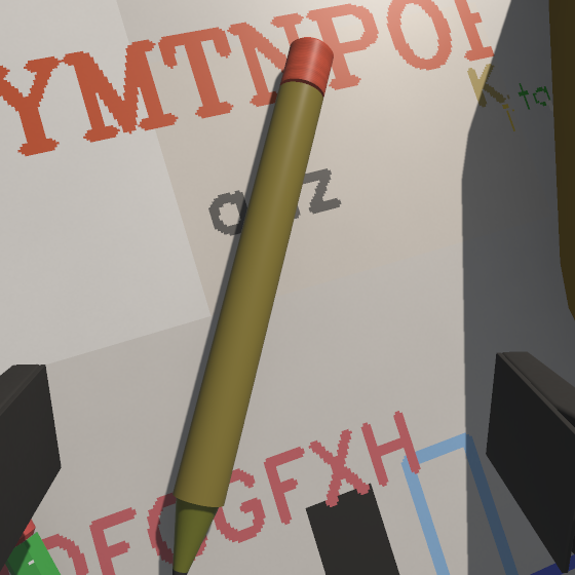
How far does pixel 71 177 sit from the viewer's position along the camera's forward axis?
0.14 meters

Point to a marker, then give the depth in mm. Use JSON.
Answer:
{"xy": [248, 300], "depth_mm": 135}

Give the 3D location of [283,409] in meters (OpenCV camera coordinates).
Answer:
(-0.001, 0.032, 0.146)

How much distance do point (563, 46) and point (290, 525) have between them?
0.527 ft

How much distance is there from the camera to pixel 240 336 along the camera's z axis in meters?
0.13

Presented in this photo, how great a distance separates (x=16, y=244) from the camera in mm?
139

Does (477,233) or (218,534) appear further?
(477,233)

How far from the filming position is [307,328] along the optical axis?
0.15m

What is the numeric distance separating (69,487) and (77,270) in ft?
0.17

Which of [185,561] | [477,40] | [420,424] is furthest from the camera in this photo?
[477,40]

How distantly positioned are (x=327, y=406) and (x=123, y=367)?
0.05 meters

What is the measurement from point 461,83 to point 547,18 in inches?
1.58

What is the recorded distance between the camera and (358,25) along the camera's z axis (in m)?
0.17

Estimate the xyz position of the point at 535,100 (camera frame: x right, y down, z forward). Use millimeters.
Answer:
(77, -58, 174)

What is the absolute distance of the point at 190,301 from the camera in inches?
5.72

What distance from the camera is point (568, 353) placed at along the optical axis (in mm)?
163

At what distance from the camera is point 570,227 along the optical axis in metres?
0.16

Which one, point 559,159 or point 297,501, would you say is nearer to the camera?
point 297,501
